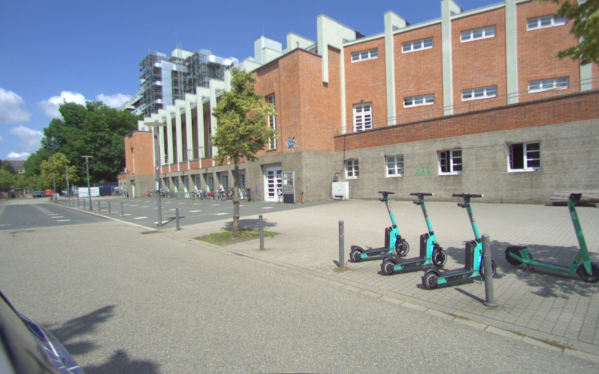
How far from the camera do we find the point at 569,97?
38.3 ft

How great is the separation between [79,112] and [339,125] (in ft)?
221

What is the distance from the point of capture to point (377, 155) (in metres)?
17.9

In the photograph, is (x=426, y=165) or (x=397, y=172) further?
(x=397, y=172)

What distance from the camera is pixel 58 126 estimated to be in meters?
64.6

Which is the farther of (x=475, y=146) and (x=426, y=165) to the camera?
(x=426, y=165)

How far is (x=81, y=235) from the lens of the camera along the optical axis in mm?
9928

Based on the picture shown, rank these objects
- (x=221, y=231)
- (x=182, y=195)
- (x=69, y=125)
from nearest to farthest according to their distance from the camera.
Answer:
1. (x=221, y=231)
2. (x=182, y=195)
3. (x=69, y=125)

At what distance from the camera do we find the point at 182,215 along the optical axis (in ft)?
49.5

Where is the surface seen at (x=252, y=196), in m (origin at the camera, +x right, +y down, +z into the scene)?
(-3.03, 0.75, 22.27)

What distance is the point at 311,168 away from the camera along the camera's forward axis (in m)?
18.9

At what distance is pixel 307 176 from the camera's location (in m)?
18.7

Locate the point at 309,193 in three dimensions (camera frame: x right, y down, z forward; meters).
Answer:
(0.88, 0.41, 18.75)

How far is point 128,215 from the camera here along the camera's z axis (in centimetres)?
1659

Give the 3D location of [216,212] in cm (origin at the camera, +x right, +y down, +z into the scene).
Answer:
(-394, 128, 1568)

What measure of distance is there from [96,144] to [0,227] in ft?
197

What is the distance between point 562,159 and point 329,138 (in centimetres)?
1165

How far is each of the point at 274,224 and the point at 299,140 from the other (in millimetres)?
8950

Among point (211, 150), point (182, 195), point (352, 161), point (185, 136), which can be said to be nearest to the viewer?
point (352, 161)

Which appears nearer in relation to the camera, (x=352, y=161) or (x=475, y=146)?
(x=475, y=146)

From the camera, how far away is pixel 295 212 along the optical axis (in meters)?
13.6

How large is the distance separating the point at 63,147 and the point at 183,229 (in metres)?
71.1

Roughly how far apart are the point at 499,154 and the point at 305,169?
9644 mm
